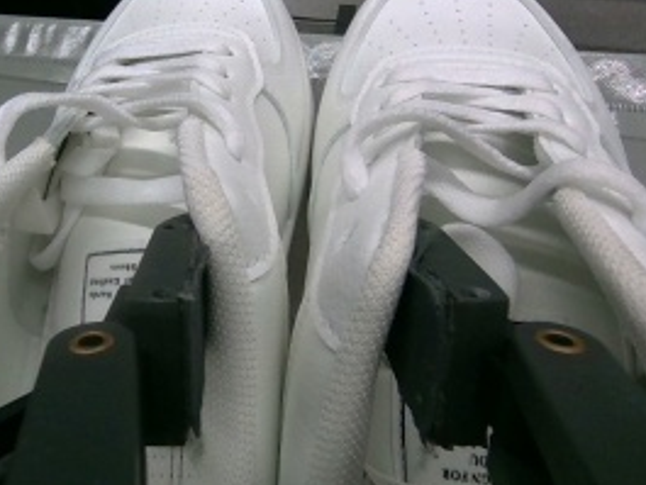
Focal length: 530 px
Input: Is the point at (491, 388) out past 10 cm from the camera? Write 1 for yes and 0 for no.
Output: 0
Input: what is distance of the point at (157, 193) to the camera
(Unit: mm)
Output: 135
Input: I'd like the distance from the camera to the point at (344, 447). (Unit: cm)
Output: 8.6
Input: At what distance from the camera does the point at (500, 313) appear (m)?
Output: 0.075
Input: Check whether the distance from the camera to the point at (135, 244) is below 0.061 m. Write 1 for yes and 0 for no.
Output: 0
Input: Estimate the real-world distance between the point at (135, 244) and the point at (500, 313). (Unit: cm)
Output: 9.2
